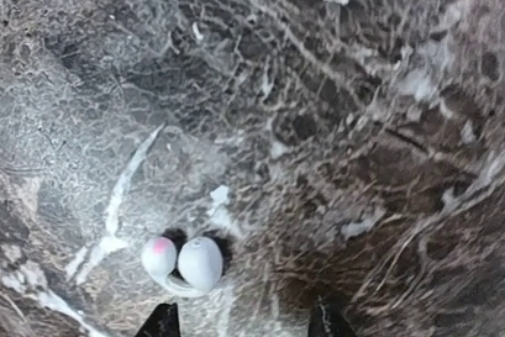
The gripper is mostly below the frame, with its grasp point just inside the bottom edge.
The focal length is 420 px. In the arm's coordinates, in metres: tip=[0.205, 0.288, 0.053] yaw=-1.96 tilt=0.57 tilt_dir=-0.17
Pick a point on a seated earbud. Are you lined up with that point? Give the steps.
Seated earbud: at (200, 261)
Spot straight below the gripper: (262, 274)
Gap right in the image ~ -0.019 m
Gap up in the image ~ 0.006 m
Image right, in the arm's axes = (cos(yaw), sin(yaw)) = (cos(-1.96), sin(-1.96)) = (-0.379, -0.925)
Image up, in the arm's axes = (-sin(yaw), cos(yaw)) = (0.925, -0.379)
Move = gap right * image right + gap up * image up = -0.019 * (-0.379, -0.925) + 0.006 * (0.925, -0.379) = (0.013, 0.015) m
Goal = tip + move = (0.205, 0.288) + (0.013, 0.015) = (0.218, 0.303) m
Length of the move = sqrt(0.013**2 + 0.015**2) = 0.01985 m
Lined up (within 0.02 m)? 0.01985 < 0.02, so yes
